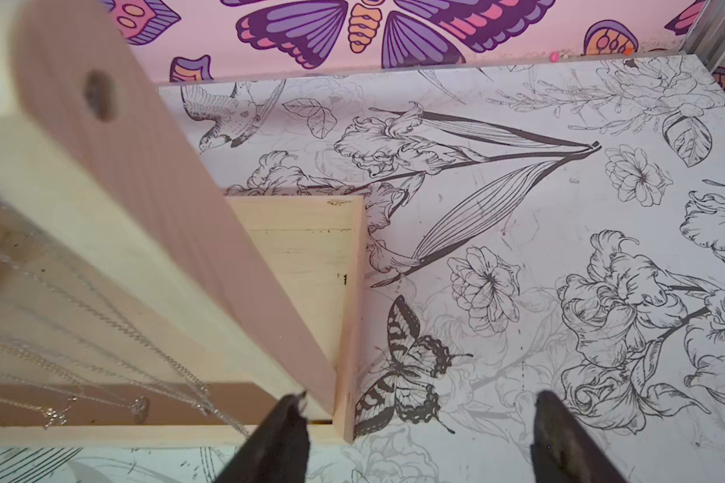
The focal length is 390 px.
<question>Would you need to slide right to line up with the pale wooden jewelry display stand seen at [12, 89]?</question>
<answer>No</answer>
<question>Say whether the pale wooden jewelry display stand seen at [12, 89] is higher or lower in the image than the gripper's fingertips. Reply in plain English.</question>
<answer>In the image, the pale wooden jewelry display stand seen at [12, 89] appears higher than the gripper's fingertips.</answer>
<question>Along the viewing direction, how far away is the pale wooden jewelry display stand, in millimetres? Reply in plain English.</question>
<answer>55 mm.</answer>
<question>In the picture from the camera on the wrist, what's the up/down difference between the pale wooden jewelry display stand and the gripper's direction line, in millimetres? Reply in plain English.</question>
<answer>Should be 76 mm up.</answer>
